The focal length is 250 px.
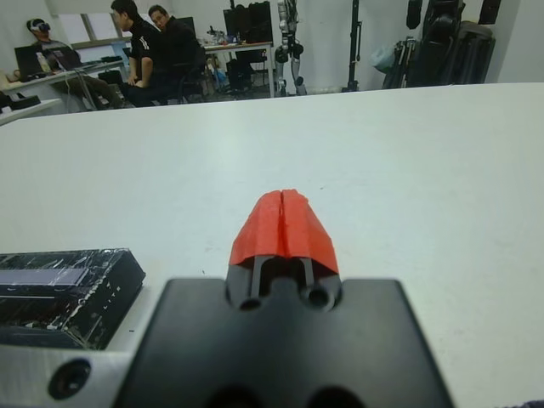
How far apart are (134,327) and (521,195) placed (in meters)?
0.31

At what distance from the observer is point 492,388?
104mm

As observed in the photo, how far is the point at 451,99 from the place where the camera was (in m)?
0.50

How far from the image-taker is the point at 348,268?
165 mm

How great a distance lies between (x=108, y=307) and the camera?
0.14 meters

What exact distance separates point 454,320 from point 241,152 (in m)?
0.30

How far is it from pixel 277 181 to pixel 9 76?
2848mm

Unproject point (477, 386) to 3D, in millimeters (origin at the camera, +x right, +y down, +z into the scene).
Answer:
(83, 70, 105)

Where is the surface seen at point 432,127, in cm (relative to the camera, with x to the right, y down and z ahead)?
(22.5, -13.8, 37.5)

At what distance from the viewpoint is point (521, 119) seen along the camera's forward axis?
37.1 centimetres

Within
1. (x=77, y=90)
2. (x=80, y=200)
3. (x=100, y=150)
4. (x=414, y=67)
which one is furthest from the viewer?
(x=77, y=90)

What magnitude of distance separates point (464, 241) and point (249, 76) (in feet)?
11.51

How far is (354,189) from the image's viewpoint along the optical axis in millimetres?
248

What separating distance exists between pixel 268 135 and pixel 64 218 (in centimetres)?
28.3

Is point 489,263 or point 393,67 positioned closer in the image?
point 489,263

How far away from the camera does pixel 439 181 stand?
245 mm

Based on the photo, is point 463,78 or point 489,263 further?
point 463,78

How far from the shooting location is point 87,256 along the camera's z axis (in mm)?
152

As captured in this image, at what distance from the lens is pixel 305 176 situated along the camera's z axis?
27.9 centimetres

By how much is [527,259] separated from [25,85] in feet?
9.33

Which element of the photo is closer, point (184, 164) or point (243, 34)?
point (184, 164)

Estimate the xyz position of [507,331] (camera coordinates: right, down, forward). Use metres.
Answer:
(0.112, 0.055, 0.123)

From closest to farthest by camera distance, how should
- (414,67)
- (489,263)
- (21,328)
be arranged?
1. (21,328)
2. (489,263)
3. (414,67)
